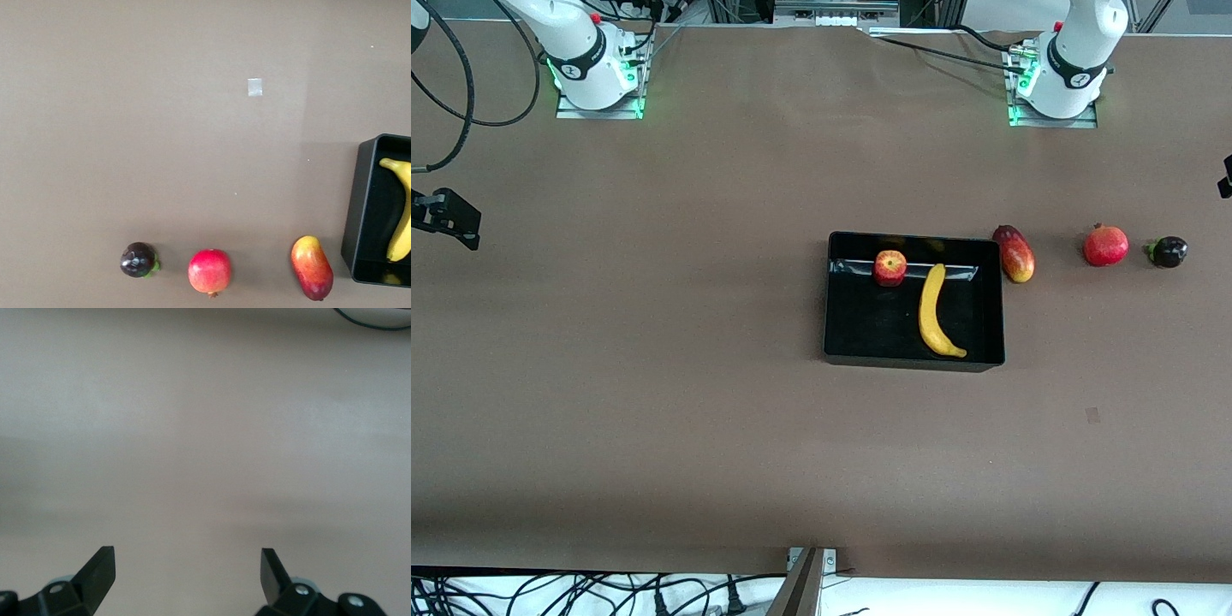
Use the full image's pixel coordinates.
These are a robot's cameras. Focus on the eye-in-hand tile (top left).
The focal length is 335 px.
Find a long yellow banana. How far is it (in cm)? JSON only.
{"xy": [410, 209], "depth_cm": 59.0}
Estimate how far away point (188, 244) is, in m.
0.635
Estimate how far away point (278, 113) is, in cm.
59.2
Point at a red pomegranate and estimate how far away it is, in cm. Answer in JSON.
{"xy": [208, 271], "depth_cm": 57.5}
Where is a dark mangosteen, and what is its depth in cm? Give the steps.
Position in the image: (139, 259)
Endpoints: (127, 246), (148, 273)
Span in the image = sqrt((148 - 127)^2 + (273 - 246)^2) = 34 px
True span: about 6.2 cm
Depth = focal length * true span / span in the image = 335 * 6.2 / 34 = 61.1 cm
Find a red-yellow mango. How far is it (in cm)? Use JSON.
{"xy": [311, 266], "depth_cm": 58.3}
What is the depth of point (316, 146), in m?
0.603
